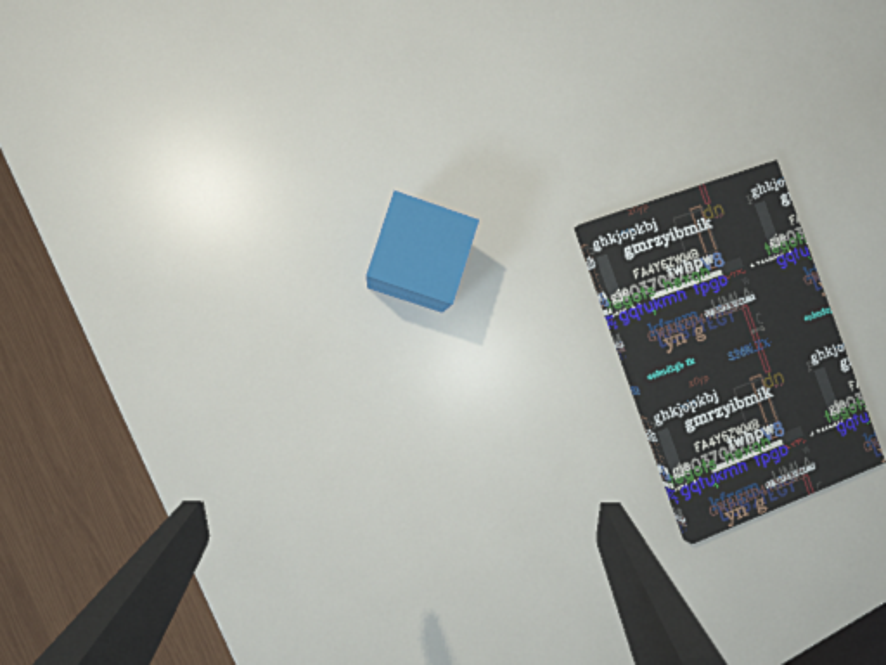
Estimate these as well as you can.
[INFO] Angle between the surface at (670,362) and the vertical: 90°
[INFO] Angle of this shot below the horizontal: 82°
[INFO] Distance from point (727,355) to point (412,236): 19.8 cm
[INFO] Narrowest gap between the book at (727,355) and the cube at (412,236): 6.5 cm
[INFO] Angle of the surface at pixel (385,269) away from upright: 89°
